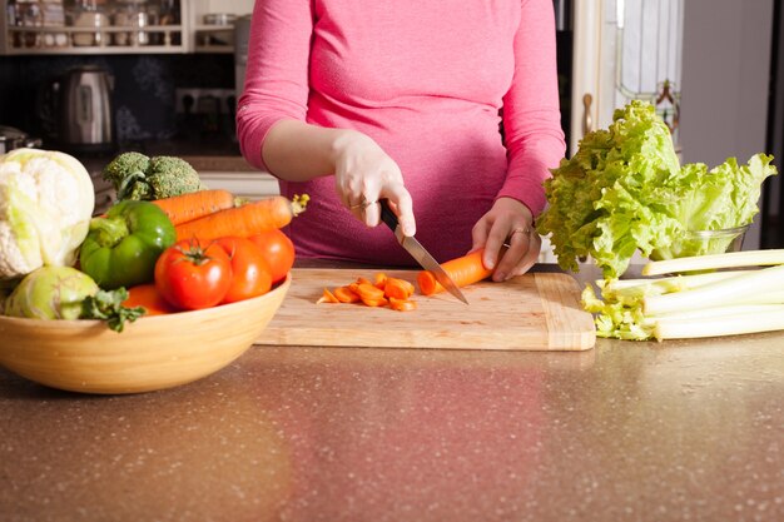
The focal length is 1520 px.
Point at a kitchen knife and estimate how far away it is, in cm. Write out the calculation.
Pixel: (418, 252)
Opposite edges: (378, 200), (466, 303)
Apparent size = sqrt((466 - 378)^2 + (303 - 200)^2) = 135 px
True size ≈ 16.9 cm
Depth = focal length * true size / apparent size = 1520 * 16.9 / 135 = 190.3 cm
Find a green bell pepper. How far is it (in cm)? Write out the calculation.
Pixel: (125, 244)
Opposite edges: (90, 276), (163, 212)
Apparent size = sqrt((163 - 90)^2 + (276 - 212)^2) = 97 px
True size ≈ 9.9 cm
Depth = focal length * true size / apparent size = 1520 * 9.9 / 97 = 155.1 cm
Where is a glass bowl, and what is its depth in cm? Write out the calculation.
Pixel: (703, 243)
Opposite edges: (650, 255), (750, 225)
Apparent size = sqrt((750 - 650)^2 + (255 - 225)^2) = 104 px
True size ≈ 13.1 cm
Depth = focal length * true size / apparent size = 1520 * 13.1 / 104 = 191.5 cm
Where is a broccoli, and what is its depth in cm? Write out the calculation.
Pixel: (150, 177)
Opposite edges: (103, 173), (201, 180)
Apparent size = sqrt((201 - 103)^2 + (180 - 173)^2) = 98 px
True size ≈ 11.8 cm
Depth = focal length * true size / apparent size = 1520 * 11.8 / 98 = 183.0 cm
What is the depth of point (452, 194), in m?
2.29
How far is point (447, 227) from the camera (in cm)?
230.0
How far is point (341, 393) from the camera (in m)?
1.62
